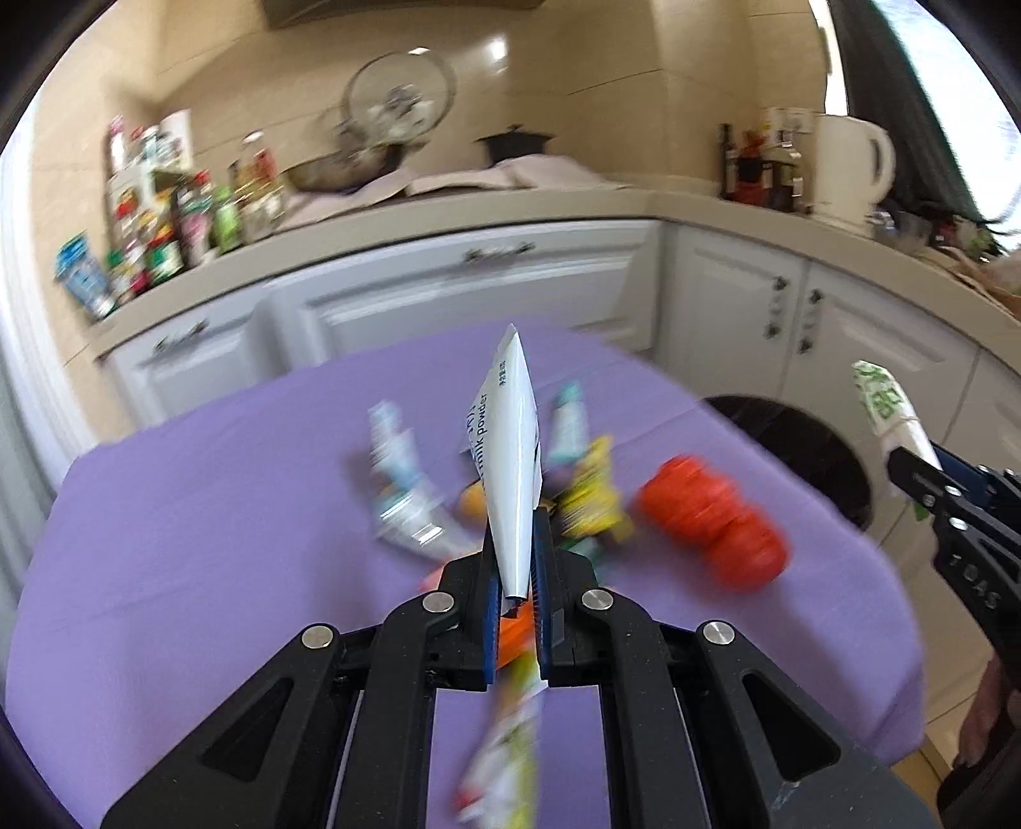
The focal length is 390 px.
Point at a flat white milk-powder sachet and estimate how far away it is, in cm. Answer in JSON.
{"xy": [511, 447], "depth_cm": 11.4}
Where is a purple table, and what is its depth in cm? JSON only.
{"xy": [192, 511], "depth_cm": 24.8}
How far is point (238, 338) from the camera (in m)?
0.553
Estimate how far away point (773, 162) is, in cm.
63.7
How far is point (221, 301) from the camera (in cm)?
50.2
